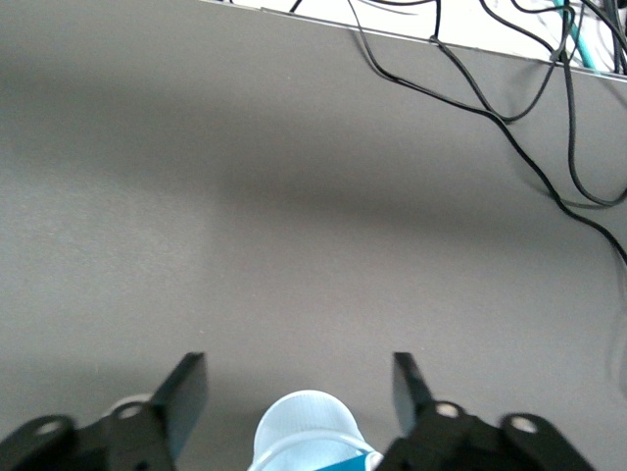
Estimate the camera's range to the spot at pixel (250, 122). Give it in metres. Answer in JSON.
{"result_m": 0.342}
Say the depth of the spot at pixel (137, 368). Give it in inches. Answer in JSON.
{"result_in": 11.6}
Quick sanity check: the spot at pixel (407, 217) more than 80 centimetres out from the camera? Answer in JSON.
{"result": false}
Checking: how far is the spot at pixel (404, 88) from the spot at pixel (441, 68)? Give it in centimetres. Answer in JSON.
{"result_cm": 4.7}
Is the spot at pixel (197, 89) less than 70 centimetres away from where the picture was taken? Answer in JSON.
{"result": true}
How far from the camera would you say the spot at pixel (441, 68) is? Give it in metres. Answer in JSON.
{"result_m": 0.372}
